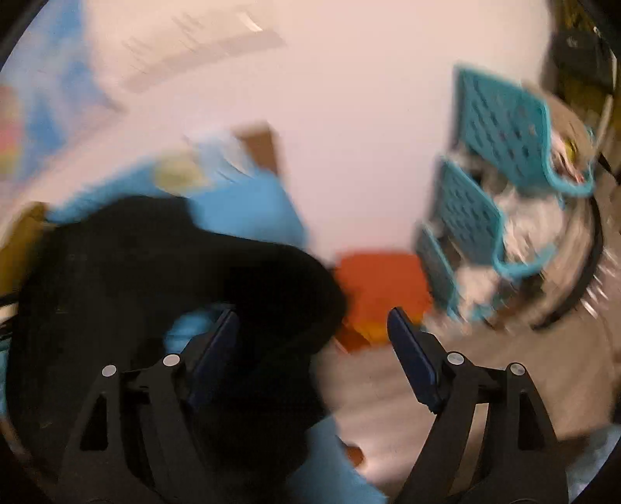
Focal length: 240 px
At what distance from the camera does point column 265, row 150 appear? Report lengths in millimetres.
363 millimetres.
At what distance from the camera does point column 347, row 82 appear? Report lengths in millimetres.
307 millimetres.
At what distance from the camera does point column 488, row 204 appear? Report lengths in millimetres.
309 millimetres.
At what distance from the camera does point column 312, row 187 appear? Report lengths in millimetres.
454 millimetres.
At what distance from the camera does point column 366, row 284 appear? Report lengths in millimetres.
580 millimetres.
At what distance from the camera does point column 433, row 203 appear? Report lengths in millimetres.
525 millimetres.
